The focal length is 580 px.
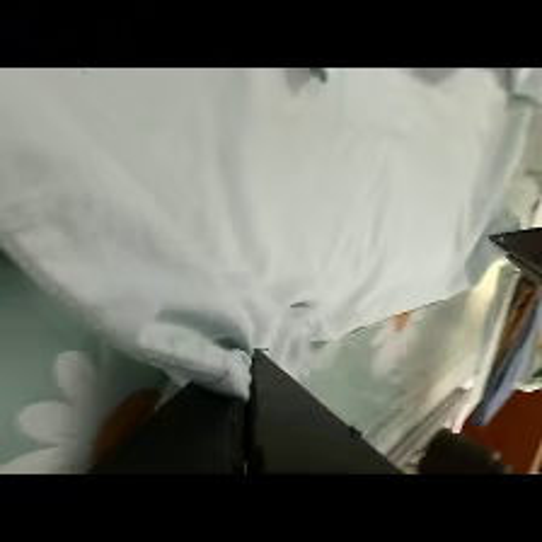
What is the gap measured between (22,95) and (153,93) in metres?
0.05

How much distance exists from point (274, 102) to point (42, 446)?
16.4cm

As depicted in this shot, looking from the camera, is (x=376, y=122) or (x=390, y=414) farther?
(x=390, y=414)

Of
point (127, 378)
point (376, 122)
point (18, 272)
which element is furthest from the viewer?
point (376, 122)

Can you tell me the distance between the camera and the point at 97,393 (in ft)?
0.71

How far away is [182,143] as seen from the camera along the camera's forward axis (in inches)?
8.43

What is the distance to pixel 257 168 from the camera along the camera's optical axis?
254 millimetres

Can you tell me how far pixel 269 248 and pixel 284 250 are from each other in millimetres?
14

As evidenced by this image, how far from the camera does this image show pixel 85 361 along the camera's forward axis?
208 mm

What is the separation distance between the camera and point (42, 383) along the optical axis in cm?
19.5

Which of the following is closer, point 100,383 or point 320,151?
point 100,383

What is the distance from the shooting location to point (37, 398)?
0.20 m

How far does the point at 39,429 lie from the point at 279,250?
0.457 feet

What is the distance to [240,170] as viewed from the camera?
0.25 meters

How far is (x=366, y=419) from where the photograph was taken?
1.615ft

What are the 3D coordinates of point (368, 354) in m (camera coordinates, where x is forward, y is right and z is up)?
(0.448, 0.090, -0.057)

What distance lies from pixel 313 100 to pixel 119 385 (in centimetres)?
15.5

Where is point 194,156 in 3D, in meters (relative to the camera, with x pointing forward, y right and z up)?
(0.221, -0.022, 0.047)

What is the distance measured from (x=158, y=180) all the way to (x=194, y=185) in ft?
0.07

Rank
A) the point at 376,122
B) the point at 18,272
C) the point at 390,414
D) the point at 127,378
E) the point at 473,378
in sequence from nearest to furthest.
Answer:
1. the point at 18,272
2. the point at 127,378
3. the point at 376,122
4. the point at 390,414
5. the point at 473,378

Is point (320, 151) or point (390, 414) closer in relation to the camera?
point (320, 151)

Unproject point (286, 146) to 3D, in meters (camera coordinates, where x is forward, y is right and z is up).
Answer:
(0.267, 0.016, 0.062)

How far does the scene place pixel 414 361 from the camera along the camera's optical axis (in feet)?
1.83
